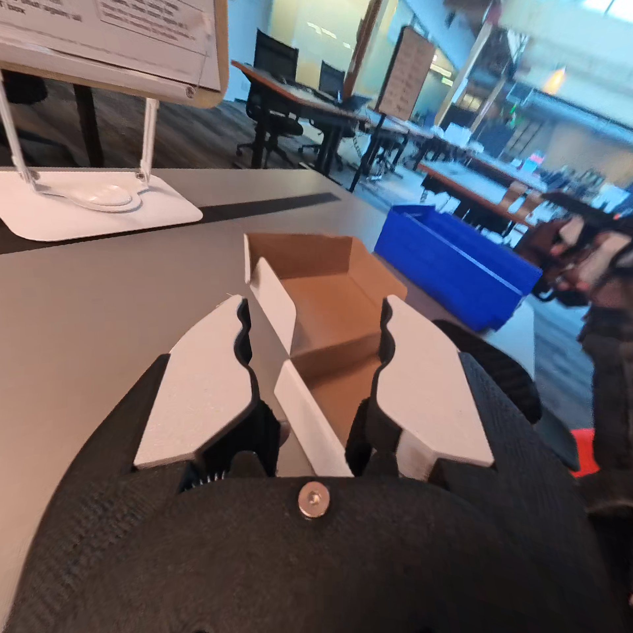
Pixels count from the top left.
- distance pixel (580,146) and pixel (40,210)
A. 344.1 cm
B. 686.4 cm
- B
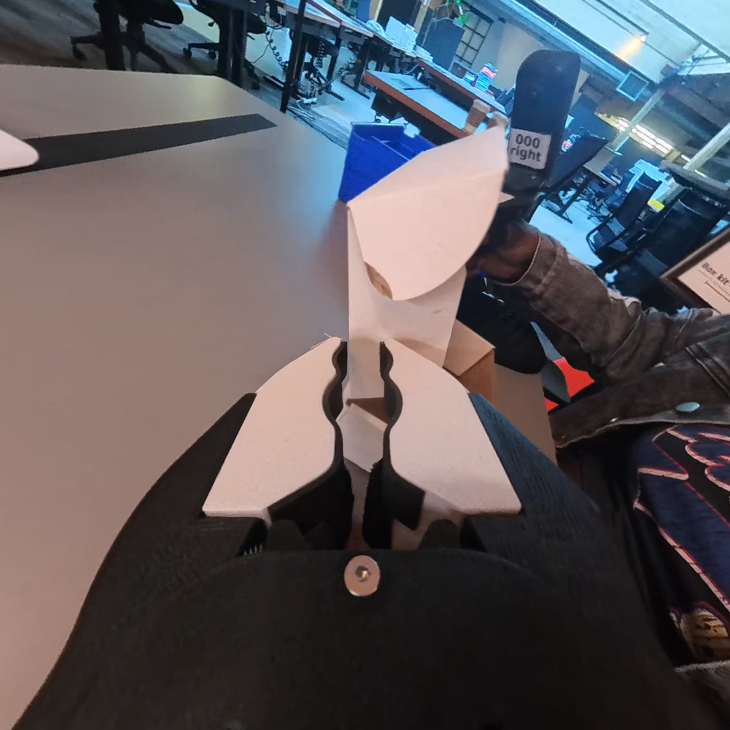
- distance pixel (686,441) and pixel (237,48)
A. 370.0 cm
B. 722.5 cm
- A
